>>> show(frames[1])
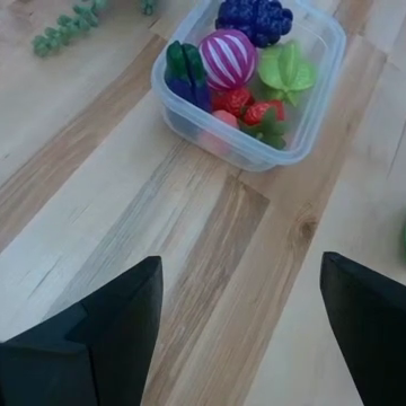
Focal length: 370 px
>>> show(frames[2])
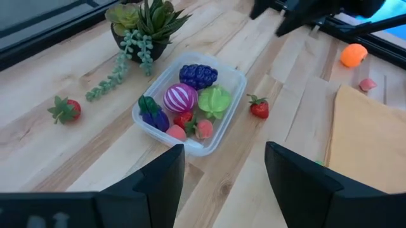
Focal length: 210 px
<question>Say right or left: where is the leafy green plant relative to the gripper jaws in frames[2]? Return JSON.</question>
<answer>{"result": "left"}</answer>
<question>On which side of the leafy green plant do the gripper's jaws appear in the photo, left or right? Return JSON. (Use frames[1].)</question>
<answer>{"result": "left"}</answer>
